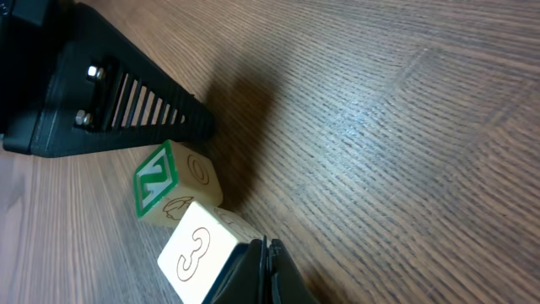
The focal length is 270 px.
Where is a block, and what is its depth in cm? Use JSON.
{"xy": [175, 177], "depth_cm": 11.9}
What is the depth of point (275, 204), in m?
0.120
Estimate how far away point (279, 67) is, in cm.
15.1
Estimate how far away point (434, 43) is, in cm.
10.7
